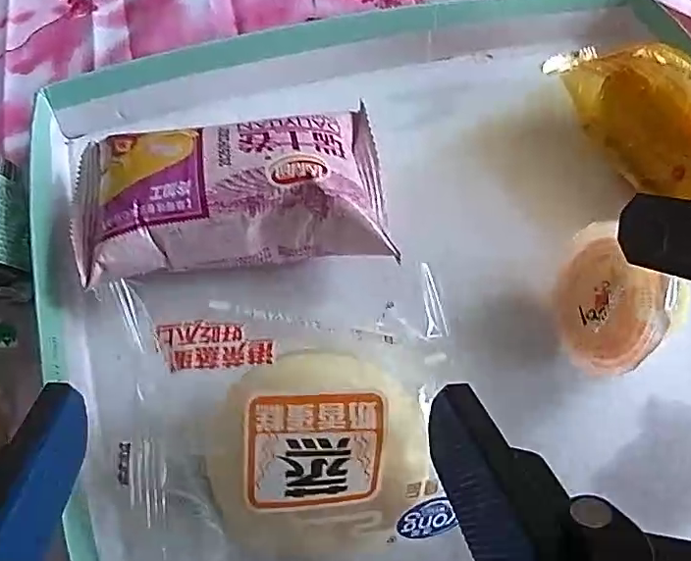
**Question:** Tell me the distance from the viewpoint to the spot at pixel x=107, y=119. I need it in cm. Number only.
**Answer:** 22.5

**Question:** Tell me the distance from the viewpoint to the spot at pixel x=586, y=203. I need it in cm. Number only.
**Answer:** 22.4

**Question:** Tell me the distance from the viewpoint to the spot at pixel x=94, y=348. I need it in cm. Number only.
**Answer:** 18.5

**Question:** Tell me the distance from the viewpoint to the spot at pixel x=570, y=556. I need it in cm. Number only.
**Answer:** 7.6

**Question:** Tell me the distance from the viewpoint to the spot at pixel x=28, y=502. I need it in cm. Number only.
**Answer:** 8.0

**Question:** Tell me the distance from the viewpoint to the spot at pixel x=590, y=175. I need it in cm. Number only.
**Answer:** 23.1

